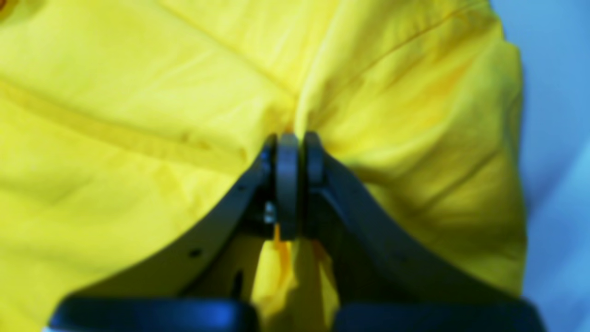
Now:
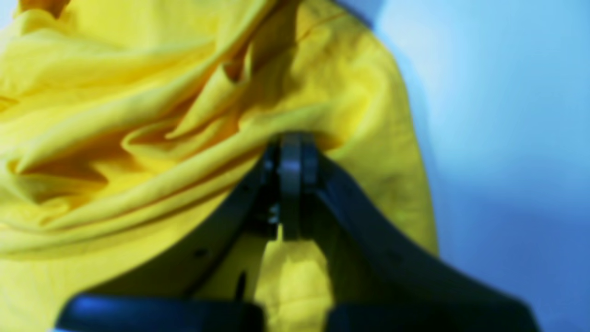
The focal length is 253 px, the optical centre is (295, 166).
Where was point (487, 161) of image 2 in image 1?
out of view
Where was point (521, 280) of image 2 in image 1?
out of view
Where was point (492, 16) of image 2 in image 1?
out of view
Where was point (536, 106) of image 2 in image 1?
out of view
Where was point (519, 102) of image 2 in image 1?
out of view
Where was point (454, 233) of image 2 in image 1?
out of view
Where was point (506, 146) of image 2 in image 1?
out of view
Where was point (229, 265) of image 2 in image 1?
on the gripper
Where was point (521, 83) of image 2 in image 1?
out of view
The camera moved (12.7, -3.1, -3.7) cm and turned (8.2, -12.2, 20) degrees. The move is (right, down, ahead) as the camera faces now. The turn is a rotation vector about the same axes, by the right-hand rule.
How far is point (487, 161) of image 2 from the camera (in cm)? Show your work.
Match in image 1: out of view, so can't triangulate
Estimated depth ~ 11.4 cm
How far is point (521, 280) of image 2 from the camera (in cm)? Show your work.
Match in image 1: out of view, so can't triangulate
Estimated depth ~ 10.8 cm
